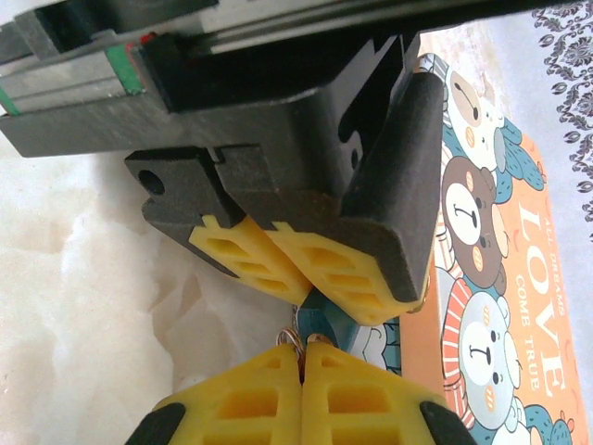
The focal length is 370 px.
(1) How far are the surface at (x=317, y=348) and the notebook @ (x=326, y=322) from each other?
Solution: Approximately 10 millimeters
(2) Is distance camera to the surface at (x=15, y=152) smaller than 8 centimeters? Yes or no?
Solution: No
